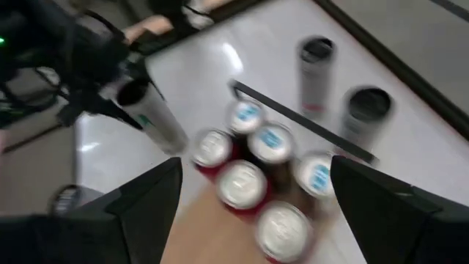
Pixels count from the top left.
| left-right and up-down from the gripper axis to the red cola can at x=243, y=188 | 0.0 centimeters left and 9.9 centimeters down |
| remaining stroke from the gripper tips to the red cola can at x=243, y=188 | 13.5 centimeters |
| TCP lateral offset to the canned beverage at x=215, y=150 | 3.4 centimeters left |
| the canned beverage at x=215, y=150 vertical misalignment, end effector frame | 7.4 centimeters down |
